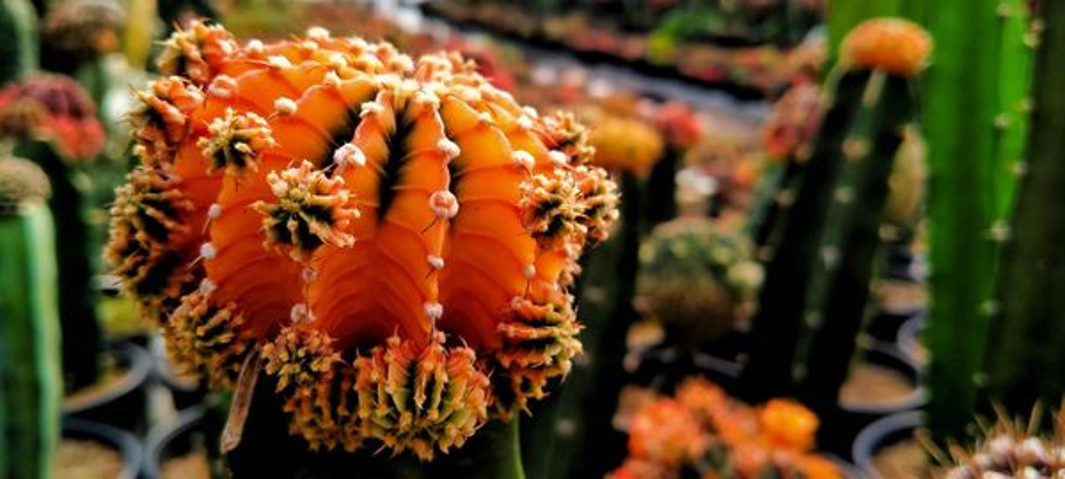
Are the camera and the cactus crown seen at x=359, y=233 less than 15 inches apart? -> yep
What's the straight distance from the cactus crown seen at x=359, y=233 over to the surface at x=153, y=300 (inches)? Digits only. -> 1.0
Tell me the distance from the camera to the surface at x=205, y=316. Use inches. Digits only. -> 6.3
